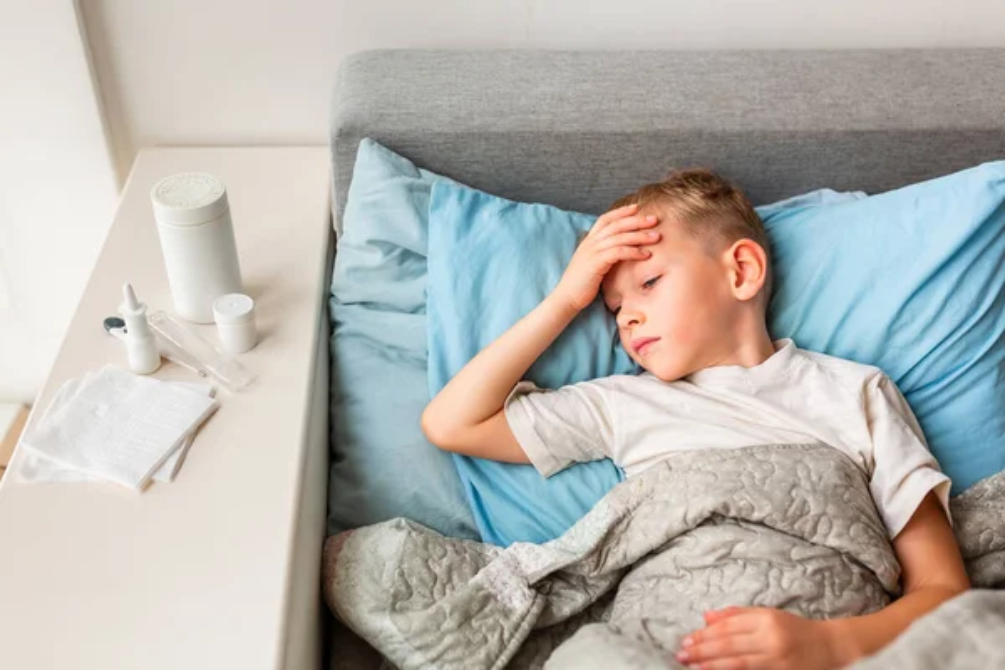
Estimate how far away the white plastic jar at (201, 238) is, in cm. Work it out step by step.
Endpoints: (182, 173), (212, 323)
True size ~ 19.0 cm
Apparent size = sqrt((212 - 182)**2 + (323 - 173)**2) = 153 px
Focal length ~ 960 px
Depth = focal length * true size / apparent size = 960 * 19.0 / 153 = 119.2 cm
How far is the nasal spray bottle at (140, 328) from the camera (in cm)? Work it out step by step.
Endpoints: (128, 282), (147, 375)
True size ~ 11.4 cm
Apparent size = sqrt((147 - 128)**2 + (375 - 282)**2) = 95 px
Depth = focal length * true size / apparent size = 960 * 11.4 / 95 = 115.2 cm
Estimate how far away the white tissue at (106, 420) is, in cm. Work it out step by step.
Endpoints: (19, 475), (213, 389)
True size ~ 24.1 cm
Apparent size = sqrt((213 - 19)**2 + (475 - 389)**2) = 212 px
Depth = focal length * true size / apparent size = 960 * 24.1 / 212 = 109.1 cm
